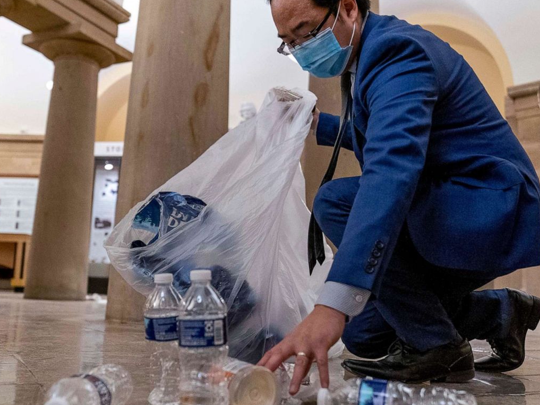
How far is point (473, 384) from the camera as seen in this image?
168cm

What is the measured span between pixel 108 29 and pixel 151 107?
457cm

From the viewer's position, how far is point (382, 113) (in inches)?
52.9

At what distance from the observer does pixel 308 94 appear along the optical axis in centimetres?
202

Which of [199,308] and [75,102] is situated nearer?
[199,308]

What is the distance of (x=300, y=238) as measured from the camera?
2.09 m

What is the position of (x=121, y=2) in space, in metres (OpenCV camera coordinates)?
(-2.22, -2.99, 8.99)

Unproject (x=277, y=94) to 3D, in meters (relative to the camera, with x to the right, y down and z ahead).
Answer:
(0.03, -0.36, 2.04)

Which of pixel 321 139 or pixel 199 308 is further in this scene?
pixel 321 139

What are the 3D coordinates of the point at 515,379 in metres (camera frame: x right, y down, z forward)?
(0.73, 0.53, 1.80)

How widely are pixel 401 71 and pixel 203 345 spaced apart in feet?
2.51

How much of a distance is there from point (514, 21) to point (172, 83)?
7.87m

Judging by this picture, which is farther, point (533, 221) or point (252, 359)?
point (252, 359)

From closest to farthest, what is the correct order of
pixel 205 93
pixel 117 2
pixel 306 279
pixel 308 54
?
1. pixel 308 54
2. pixel 306 279
3. pixel 205 93
4. pixel 117 2

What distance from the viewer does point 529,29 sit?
9.24 meters

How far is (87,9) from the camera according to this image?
272 inches

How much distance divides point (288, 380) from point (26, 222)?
13.3 metres

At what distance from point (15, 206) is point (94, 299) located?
23.3 feet

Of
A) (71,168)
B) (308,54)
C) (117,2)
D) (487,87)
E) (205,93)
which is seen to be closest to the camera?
(308,54)

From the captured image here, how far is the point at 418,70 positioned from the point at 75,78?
6280 millimetres

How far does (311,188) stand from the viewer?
13.3ft

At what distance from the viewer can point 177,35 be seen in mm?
3153

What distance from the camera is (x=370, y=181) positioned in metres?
1.26
